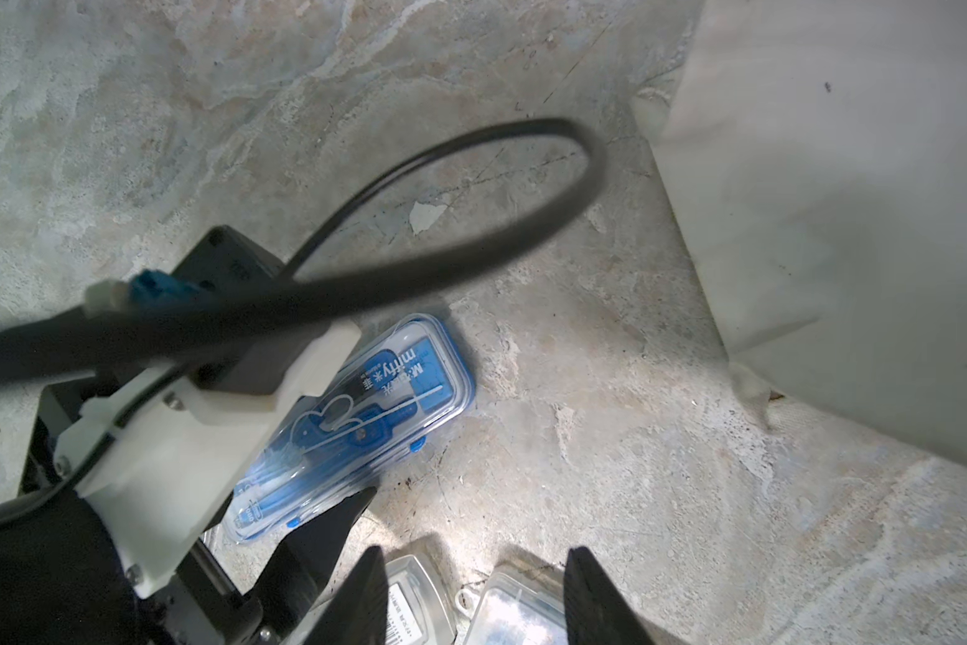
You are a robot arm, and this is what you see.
Should the gripper move to the right or to the left in order to pull away from the barcode label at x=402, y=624?
right

Is the blue-rimmed case at x=402, y=388 more than 30 cm distant from the gripper fingertips along a straight line? Return a boolean.
false

Assuming the blue-rimmed case at x=402, y=388 stays put, should the barcode label be carried down or up in the picture to reach it?
up

